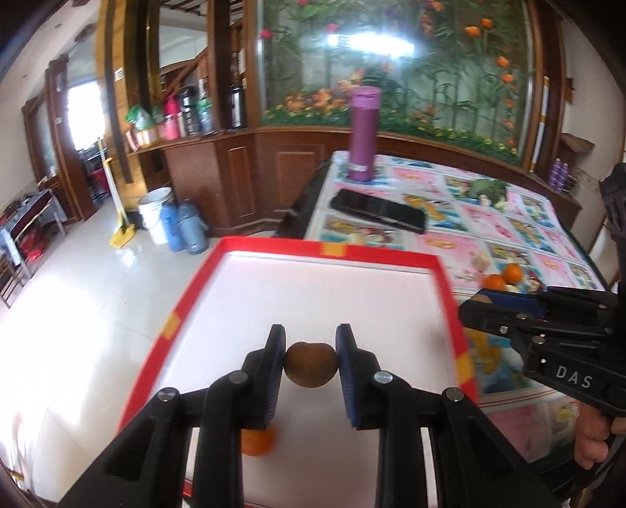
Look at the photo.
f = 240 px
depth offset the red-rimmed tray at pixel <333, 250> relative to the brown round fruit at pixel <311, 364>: 17.1 cm
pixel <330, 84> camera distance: 105.8 cm
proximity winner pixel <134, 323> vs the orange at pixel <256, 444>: the orange at pixel <256, 444>
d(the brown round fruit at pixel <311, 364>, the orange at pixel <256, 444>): 8.0 cm
